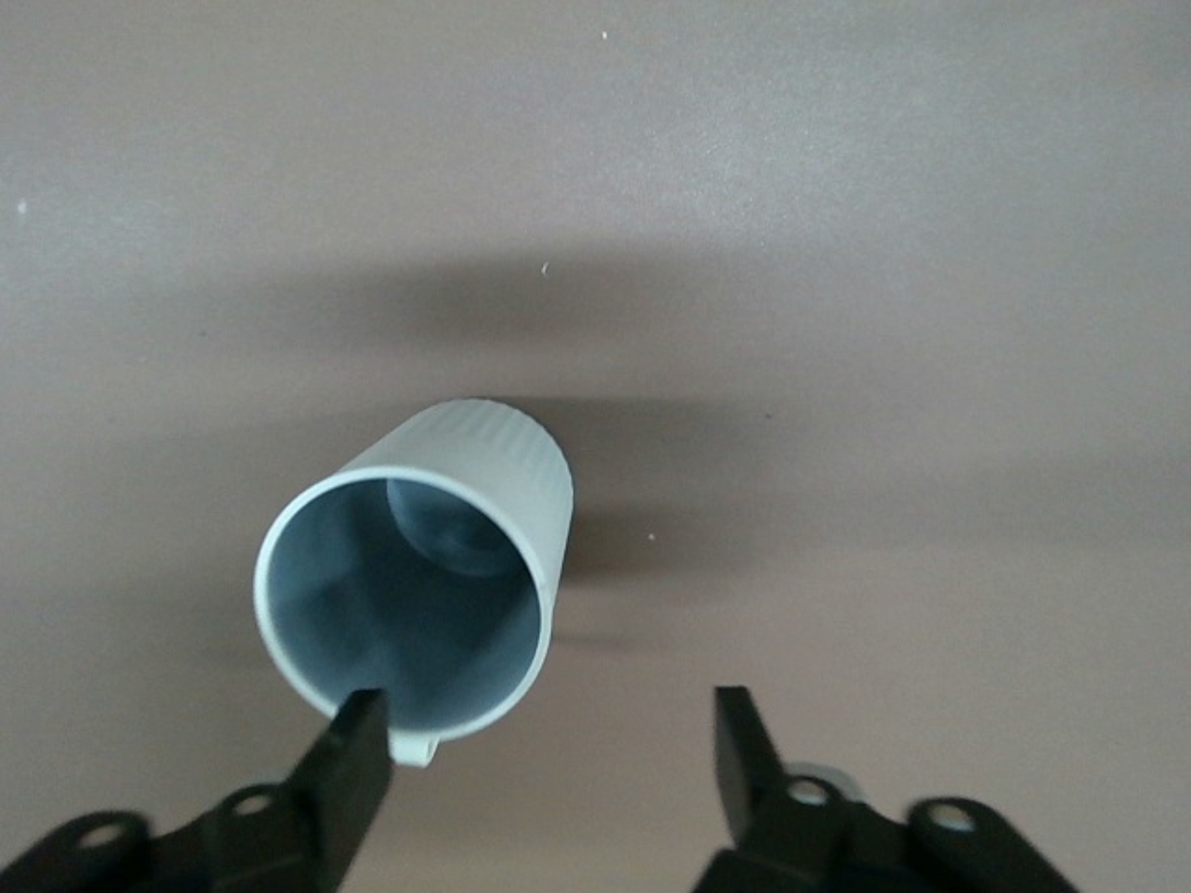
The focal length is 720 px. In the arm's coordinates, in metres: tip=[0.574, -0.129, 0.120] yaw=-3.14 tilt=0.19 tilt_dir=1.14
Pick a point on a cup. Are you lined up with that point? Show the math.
Cup: pixel (406, 575)
Where the gripper would land: (595, 504)
Gap right in the picture: about -0.072 m
Gap up in the picture: about -0.022 m
Picture right, in the arm's axes = (cos(yaw), sin(yaw)) = (cos(-3.14), sin(-3.14)) = (-1.000, -0.002)
Picture up, in the arm's axes = (-sin(yaw), cos(yaw)) = (0.002, -1.000)
Move = gap right * picture right + gap up * picture up = -0.072 * (-1.000, -0.002) + (-0.022) * (0.002, -1.000) = (0.072, 0.022) m
Goal = tip + move = (0.574, -0.129) + (0.072, 0.022) = (0.646, -0.107) m
Length of the move = sqrt(0.072^2 + 0.022^2) = 0.075 m
Lined up (within 0.02 m)? 0.075 >= 0.02, so no
